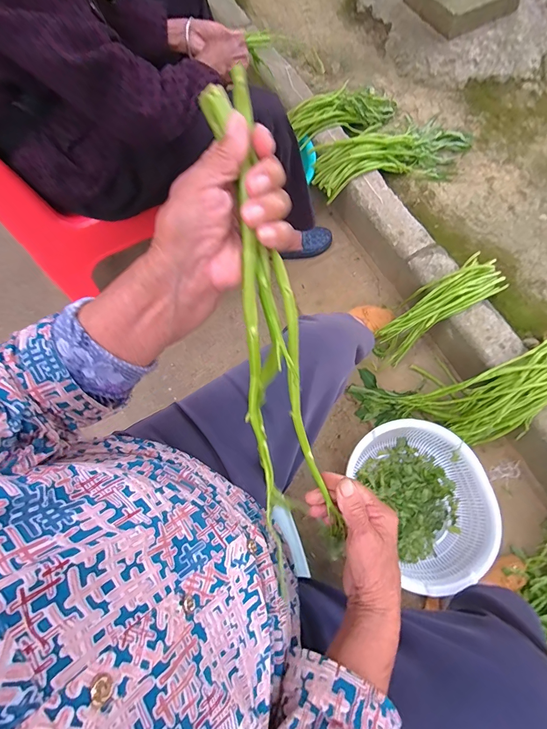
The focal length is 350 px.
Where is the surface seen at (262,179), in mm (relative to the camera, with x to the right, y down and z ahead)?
(-7, -123, 231)

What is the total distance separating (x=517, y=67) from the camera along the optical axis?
1.08m

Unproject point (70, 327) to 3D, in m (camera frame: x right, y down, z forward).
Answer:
(-0.149, -0.027, 0.254)

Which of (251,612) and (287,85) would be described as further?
(287,85)

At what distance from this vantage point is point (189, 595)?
0.786ft

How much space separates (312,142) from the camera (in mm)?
984

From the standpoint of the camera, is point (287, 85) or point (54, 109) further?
point (287, 85)

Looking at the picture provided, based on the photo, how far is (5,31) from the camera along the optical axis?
434mm

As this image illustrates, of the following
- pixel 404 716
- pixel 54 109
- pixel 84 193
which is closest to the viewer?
pixel 404 716

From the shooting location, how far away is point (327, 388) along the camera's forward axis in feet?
1.56

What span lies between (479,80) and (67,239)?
128.4cm

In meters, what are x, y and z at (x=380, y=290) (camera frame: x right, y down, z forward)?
(0.298, -0.207, 0.968)

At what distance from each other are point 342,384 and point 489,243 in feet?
2.29

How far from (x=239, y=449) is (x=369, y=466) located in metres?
0.48

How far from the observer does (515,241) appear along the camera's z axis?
0.89 meters

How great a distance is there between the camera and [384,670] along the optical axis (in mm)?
281

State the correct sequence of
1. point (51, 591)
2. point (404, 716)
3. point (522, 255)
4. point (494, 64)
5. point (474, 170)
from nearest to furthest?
point (51, 591)
point (404, 716)
point (522, 255)
point (474, 170)
point (494, 64)

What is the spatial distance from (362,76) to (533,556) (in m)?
1.44

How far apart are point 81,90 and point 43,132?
14.5cm

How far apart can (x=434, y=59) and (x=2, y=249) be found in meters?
1.64

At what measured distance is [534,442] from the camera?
727 millimetres

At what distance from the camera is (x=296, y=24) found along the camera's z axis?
4.130 feet

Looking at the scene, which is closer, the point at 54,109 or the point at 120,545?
the point at 120,545
